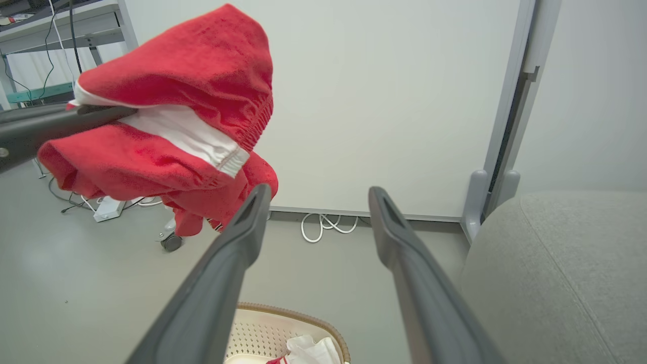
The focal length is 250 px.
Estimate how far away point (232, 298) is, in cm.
6.9
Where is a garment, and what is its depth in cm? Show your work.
Position in the image: (174, 153)
Edge pixels: (72, 190), (271, 90)
Apparent span = sqrt((271 - 72)^2 + (190 - 90)^2) = 223 px
Real span ≈ 12.3 cm
Depth = focal length * real span / apparent span = 250 * 12.3 / 223 = 13.8 cm
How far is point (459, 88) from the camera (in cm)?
58.2
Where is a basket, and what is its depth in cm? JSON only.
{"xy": [266, 325], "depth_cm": 46.3}
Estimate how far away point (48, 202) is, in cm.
120.4
